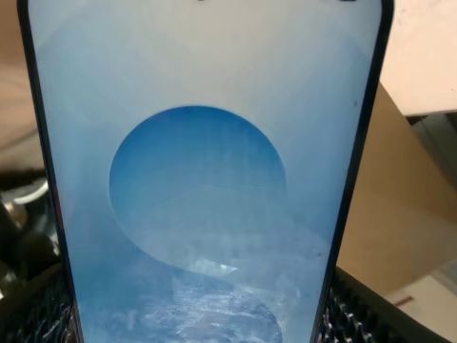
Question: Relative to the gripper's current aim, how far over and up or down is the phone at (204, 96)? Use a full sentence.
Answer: To point right at the phone at (204, 96), I need to shift 0 centimetres right and 6 centimetres up.

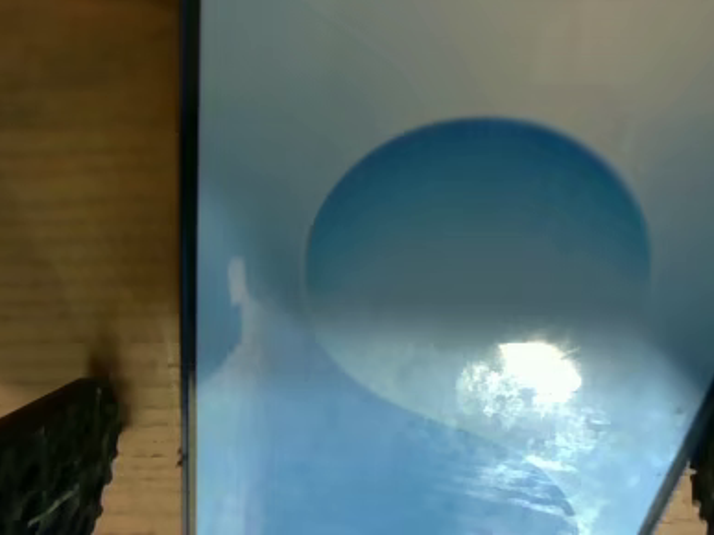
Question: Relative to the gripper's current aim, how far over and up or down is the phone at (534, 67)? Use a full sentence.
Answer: To point right at the phone at (534, 67), I need to shift 1 centimetre right and 6 centimetres up.

